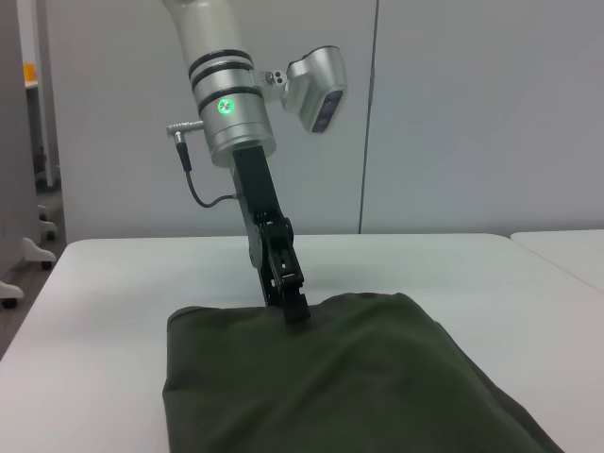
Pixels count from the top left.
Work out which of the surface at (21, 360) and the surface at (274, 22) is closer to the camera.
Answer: the surface at (21, 360)
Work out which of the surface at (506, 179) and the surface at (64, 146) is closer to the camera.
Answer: the surface at (64, 146)
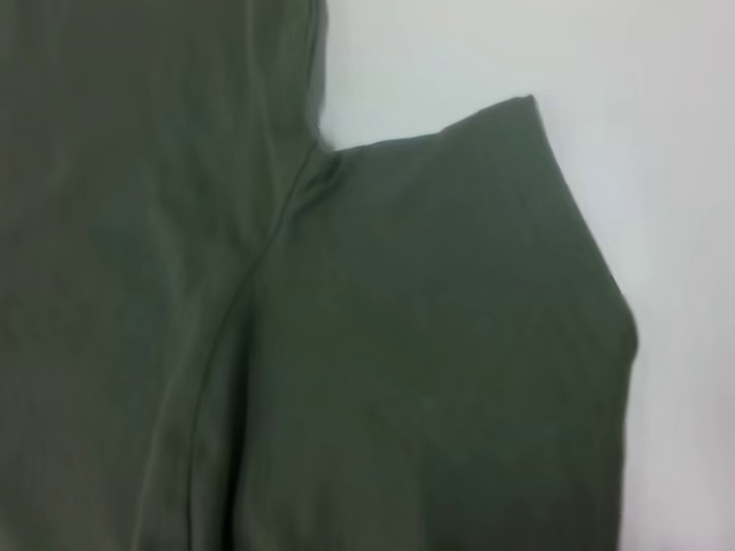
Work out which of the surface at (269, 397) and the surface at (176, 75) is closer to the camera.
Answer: the surface at (269, 397)
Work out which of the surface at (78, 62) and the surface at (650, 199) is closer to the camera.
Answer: the surface at (650, 199)
